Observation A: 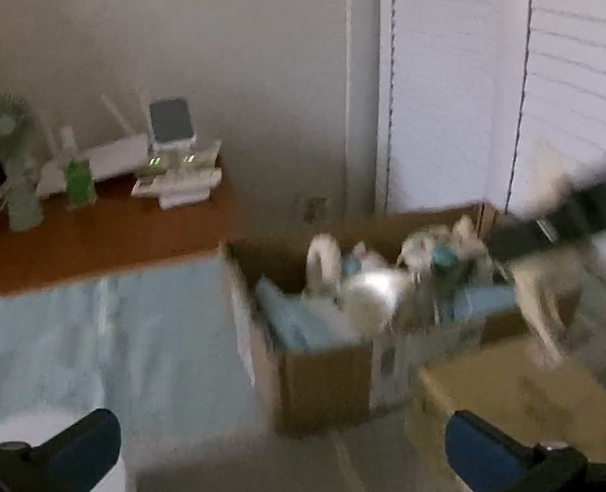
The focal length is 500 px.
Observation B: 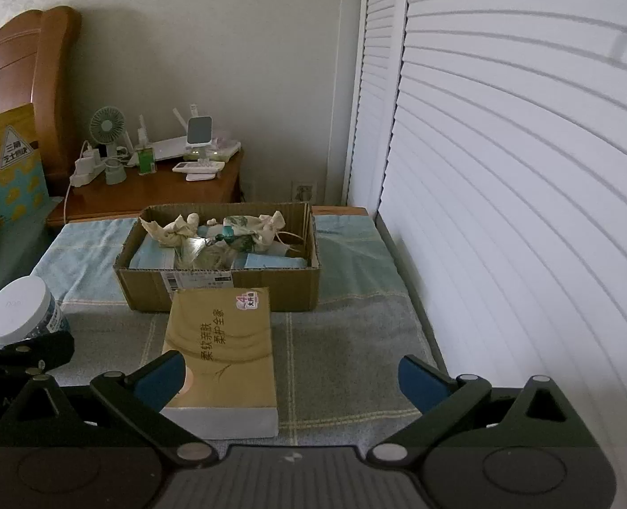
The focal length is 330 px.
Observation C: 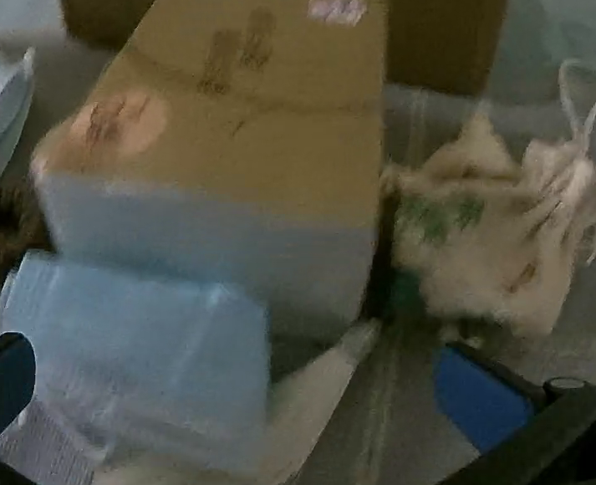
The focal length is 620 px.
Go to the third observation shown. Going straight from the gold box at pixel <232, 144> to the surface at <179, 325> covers 0.05 m.
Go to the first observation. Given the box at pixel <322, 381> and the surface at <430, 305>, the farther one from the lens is the surface at <430, 305>.
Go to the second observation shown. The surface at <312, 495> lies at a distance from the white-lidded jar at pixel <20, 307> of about 0.38 m.
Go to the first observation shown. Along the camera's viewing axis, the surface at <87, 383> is 0.33 m out.
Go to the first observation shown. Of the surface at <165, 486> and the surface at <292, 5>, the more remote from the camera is the surface at <292, 5>.
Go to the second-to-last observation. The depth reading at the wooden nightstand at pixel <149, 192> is 0.73 m.
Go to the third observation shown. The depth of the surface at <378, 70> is 0.20 m.
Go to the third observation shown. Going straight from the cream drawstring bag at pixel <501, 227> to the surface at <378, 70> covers 0.07 m.
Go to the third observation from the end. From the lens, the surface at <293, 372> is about 0.26 m away.
